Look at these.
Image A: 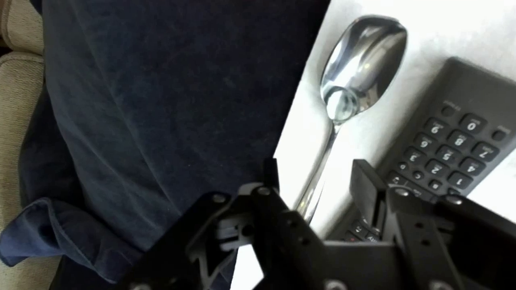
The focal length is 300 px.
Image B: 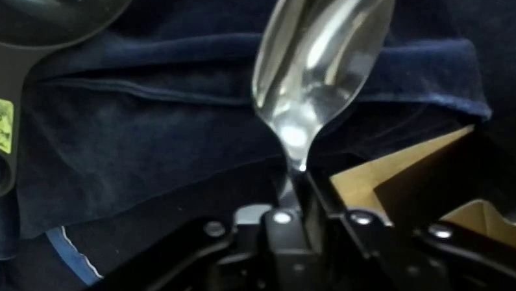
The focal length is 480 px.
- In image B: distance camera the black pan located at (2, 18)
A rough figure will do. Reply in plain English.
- Estimated at 151 millimetres.
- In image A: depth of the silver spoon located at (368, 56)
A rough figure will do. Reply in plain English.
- The silver spoon located at (368, 56) sits about 158 millimetres away.
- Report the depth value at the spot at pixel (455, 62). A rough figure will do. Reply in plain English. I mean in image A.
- I'd say 158 millimetres.
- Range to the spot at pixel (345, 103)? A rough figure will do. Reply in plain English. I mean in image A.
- About 177 millimetres.
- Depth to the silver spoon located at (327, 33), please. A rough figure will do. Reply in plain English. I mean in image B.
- 152 millimetres from the camera.
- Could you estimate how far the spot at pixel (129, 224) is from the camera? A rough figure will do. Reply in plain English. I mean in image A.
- Approximately 296 millimetres.
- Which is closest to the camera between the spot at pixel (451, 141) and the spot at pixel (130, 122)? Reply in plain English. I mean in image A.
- The spot at pixel (451, 141) sits closer.
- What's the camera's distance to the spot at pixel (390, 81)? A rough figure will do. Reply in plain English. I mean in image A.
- Around 169 millimetres.
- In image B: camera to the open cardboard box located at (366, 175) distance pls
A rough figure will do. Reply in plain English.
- It's 215 millimetres away.
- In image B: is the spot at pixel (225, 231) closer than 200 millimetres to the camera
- yes
